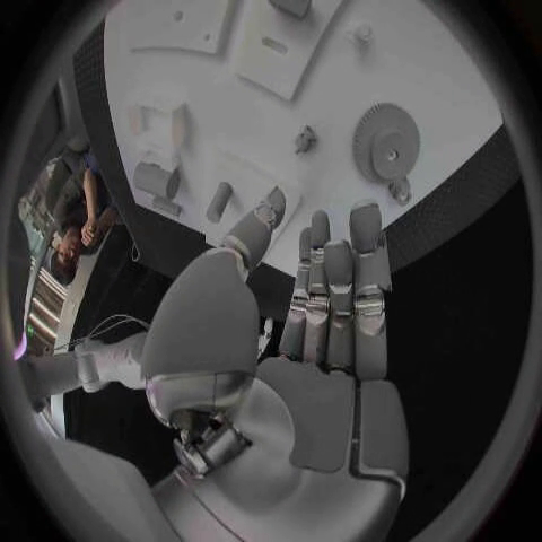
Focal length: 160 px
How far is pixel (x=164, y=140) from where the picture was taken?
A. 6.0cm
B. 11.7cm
B. 11.7cm
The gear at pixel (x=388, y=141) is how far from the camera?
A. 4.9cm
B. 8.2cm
B. 8.2cm
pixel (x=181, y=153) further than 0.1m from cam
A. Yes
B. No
A. Yes
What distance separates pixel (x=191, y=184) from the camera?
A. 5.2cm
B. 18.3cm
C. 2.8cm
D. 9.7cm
B. 18.3cm
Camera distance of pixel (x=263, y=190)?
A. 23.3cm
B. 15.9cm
B. 15.9cm
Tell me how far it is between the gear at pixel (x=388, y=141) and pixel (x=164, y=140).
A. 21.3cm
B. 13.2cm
A. 21.3cm
